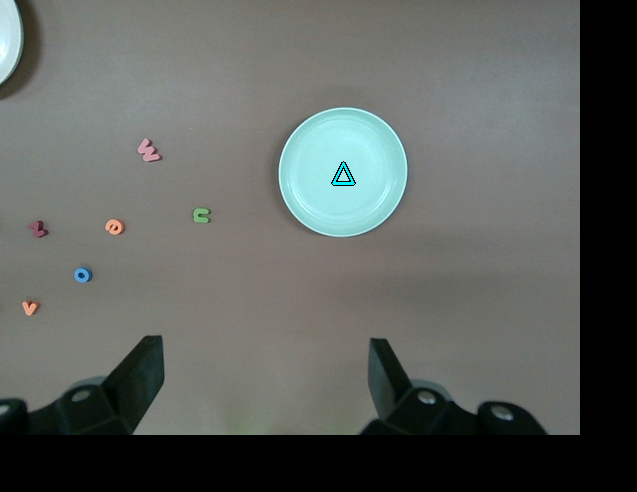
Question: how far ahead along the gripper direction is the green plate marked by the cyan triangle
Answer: 40.5 cm from the fingertips.

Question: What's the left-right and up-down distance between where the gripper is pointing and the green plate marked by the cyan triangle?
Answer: 9.7 cm right and 8.5 cm up to line up with the green plate marked by the cyan triangle.

